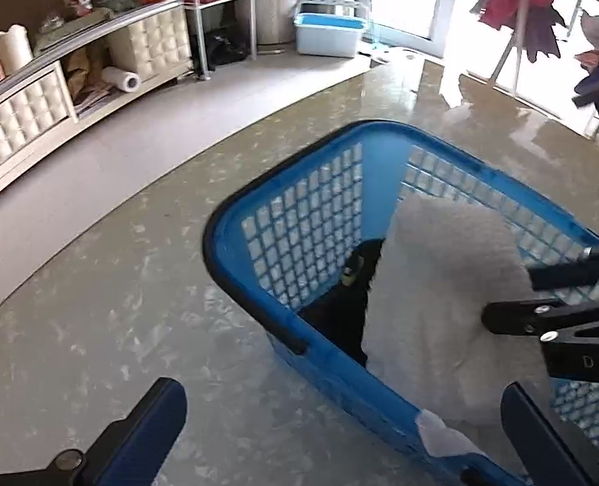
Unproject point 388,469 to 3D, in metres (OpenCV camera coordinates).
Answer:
(0.061, 0.161, 0.225)

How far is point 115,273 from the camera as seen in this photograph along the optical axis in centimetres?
35.3

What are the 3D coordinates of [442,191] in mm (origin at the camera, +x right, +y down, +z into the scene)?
(105, -39, 260)

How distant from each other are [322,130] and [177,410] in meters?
0.454

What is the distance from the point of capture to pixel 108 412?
0.841 feet

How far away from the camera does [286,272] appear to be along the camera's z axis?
0.268 m

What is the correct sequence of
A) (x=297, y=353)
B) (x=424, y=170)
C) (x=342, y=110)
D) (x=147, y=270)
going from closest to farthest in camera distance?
1. (x=297, y=353)
2. (x=424, y=170)
3. (x=147, y=270)
4. (x=342, y=110)

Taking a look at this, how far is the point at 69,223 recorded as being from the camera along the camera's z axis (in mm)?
1010

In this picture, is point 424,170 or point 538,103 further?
point 538,103

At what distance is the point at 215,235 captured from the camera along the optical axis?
0.194m

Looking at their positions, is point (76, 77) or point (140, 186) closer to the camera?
point (140, 186)

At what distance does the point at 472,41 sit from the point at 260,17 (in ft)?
3.499

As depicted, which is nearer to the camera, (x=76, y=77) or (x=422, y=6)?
(x=76, y=77)

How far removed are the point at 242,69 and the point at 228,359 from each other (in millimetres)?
1626

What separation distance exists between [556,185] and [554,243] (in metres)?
0.312

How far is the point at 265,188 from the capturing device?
0.715 feet

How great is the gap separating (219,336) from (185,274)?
0.262 ft

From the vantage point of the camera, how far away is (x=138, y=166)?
1.165 metres

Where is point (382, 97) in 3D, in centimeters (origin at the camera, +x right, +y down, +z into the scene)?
(13.0, -24.1, 57.0)

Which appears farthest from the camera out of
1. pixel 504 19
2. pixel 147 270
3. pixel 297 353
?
pixel 504 19

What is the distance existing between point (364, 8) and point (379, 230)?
186.2cm

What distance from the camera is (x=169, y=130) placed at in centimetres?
129.9

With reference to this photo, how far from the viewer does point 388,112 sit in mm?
540
